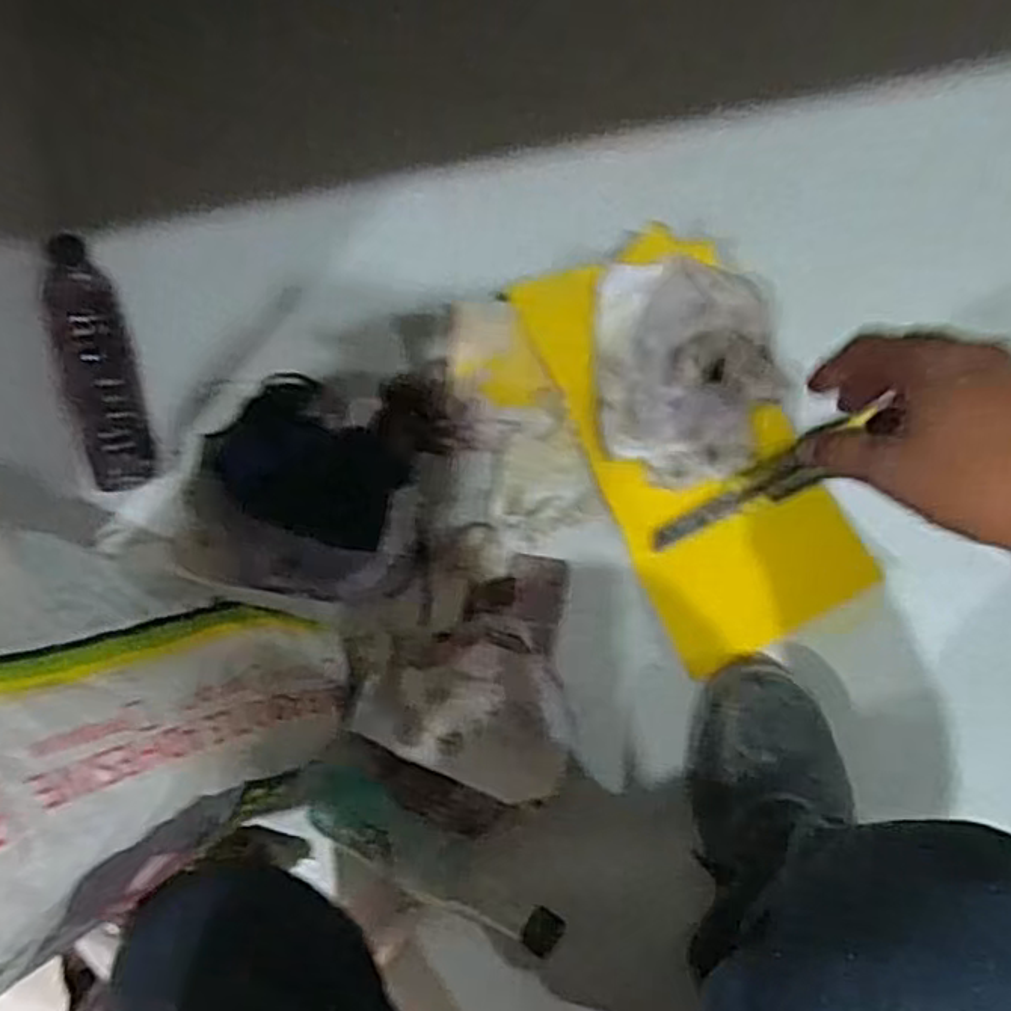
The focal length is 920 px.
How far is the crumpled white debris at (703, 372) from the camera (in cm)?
68.1
